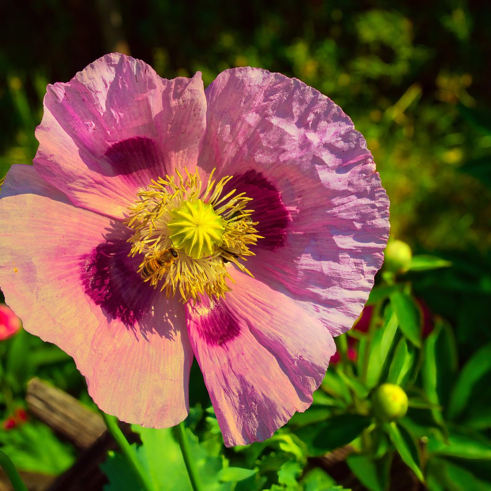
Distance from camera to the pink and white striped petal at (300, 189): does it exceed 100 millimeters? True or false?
True.
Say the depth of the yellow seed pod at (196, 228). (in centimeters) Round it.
The camera is 22 centimeters from the yellow seed pod at (196, 228).
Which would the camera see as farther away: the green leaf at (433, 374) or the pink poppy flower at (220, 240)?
I'd go with the green leaf.
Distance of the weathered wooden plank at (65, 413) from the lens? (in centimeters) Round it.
35 centimeters.
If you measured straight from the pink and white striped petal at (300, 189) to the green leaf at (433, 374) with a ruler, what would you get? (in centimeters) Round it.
They're about 14 centimeters apart.
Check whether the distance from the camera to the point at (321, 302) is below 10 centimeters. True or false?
False.
